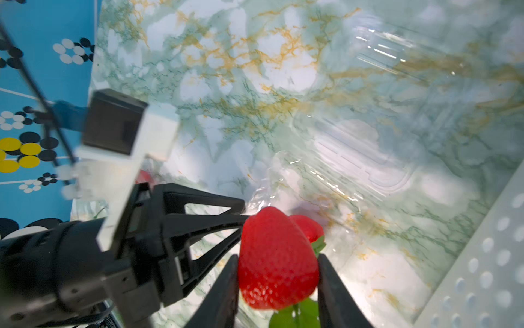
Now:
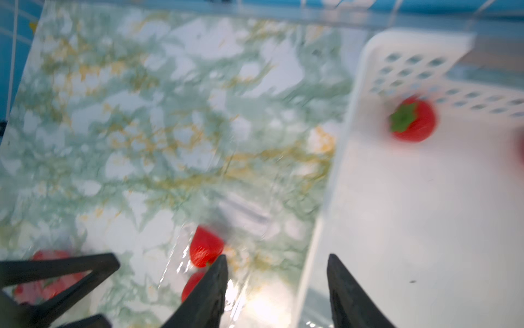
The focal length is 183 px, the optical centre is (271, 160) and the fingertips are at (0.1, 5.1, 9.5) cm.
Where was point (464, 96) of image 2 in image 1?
out of view
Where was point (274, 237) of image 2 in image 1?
[399, 194]
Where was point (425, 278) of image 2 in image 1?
out of view
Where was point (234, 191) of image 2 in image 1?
[341, 123]
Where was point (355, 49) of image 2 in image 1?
out of view
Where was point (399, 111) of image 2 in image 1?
out of view
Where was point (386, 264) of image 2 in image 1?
out of view
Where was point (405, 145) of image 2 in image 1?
out of view
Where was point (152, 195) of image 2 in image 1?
[229, 122]
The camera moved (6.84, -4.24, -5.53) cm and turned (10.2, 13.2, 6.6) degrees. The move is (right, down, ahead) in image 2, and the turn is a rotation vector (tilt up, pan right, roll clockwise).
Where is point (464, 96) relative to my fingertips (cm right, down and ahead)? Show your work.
In image 1: out of view, so can't triangulate
Depth by eye: about 16.0 cm
Right of the camera: about 16.9 cm
Down from the camera: about -5.3 cm
From the fingertips = (right, down, depth) - fingertips = (16.9, -5.3, 16.0) - (0.1, 5.1, 9.5) = (16.8, -10.4, 6.5) cm
If I closed now, would that point be between the fingertips? no
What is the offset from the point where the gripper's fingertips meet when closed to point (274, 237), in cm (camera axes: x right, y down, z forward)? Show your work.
In image 1: (399, 194)
Lens distortion: small
Corrected for the turn = (399, 194) rotated by (-10.2, -13.2, -6.6) degrees = (352, 211)
Shift in x = 352 - 274 = 78 px
Pixels from centre = 352 - 271 = 81 px
Depth = (focal length * move right - pixels from centre * move ahead) / shift = (183 * 6.84 - 81 * (-5.53)) / 78 = (1251.72 - (-447.93)) / 78 = 1699.65 / 78 = 21.8 cm
Right of the camera: about 0.4 cm
Down from the camera: about 8.6 cm
From the fingertips = (right, down, depth) - fingertips = (0.4, 8.6, 21.8) - (0.1, 5.1, 9.5) = (0.3, 3.5, 12.3) cm
If I closed now, would that point be between the fingertips? no
